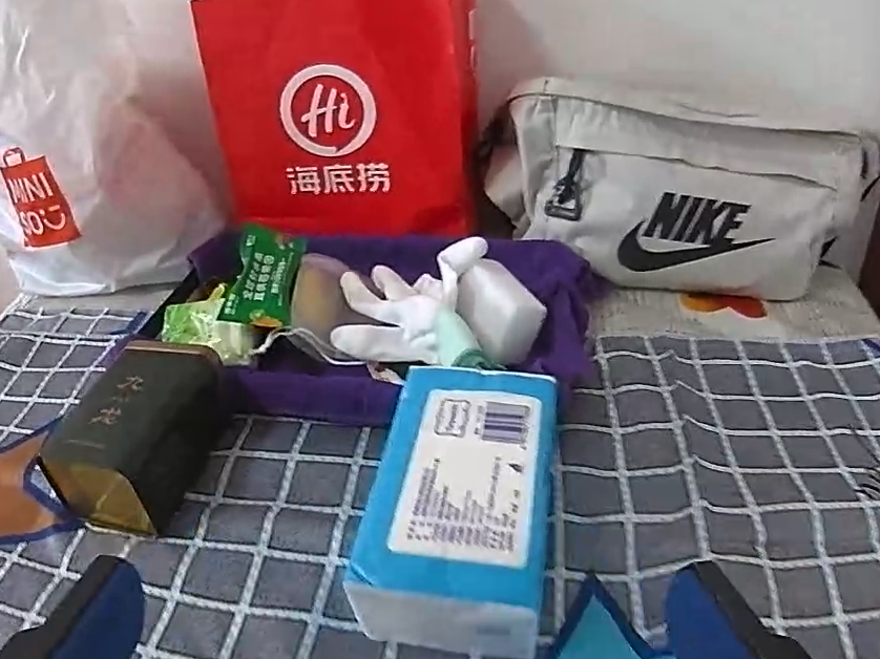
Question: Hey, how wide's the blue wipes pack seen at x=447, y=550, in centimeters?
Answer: About 8.8 cm, judging by the image.

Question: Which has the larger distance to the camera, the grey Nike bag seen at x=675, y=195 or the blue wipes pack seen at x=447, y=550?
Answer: The grey Nike bag.

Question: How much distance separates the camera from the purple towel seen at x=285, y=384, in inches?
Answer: That's 17.0 in.

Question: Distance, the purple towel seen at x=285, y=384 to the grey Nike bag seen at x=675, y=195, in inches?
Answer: My estimate is 13.8 in.

